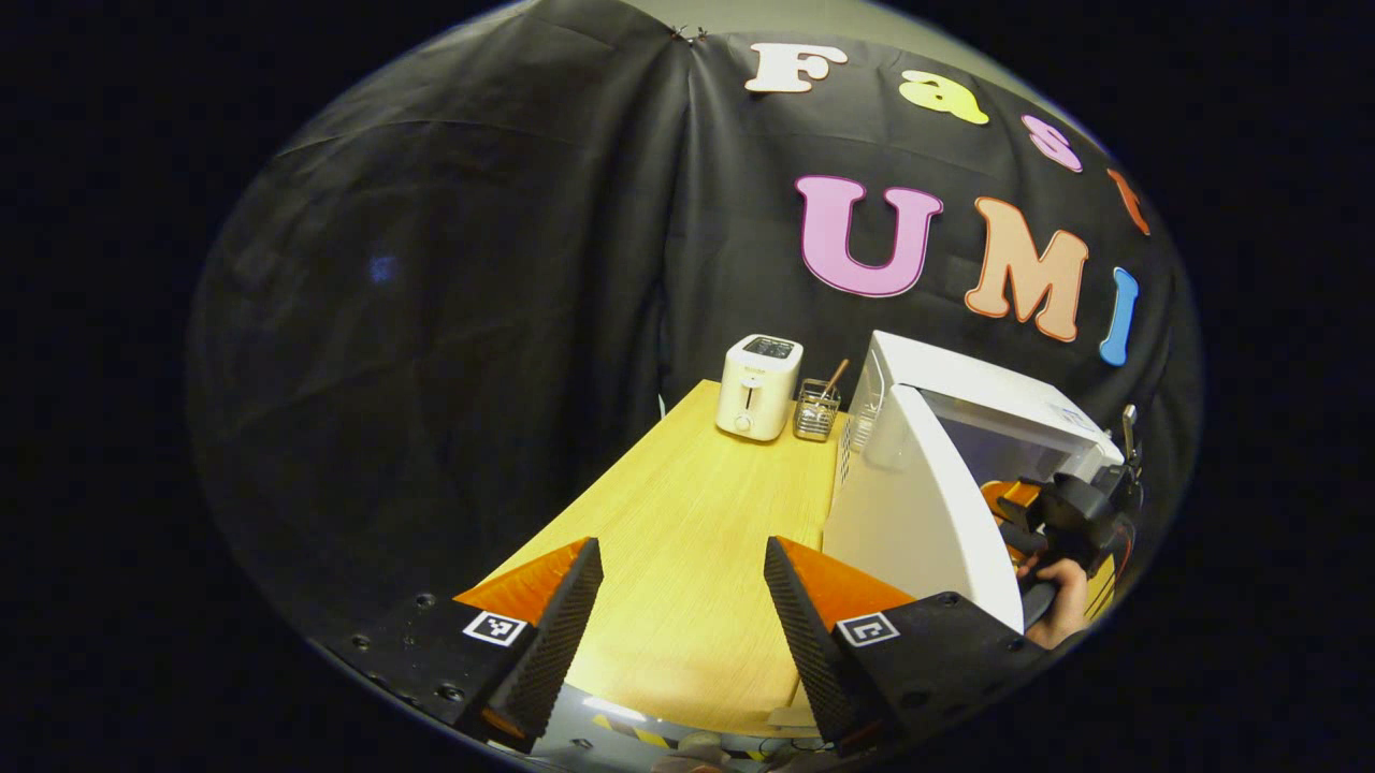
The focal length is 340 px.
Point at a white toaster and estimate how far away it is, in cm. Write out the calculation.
Position in the image: (758, 370)
Edges: (721, 379), (791, 395)
Size in pixels = √((791 - 721)² + (395 - 379)²) = 72 px
Actual size ≈ 12.3 cm
Distance from the camera = focal length · actual size / size in pixels = 340 · 12.3 / 72 = 58.1 cm
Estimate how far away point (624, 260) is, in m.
0.664
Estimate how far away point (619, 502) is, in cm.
42.3
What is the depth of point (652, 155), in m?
0.584
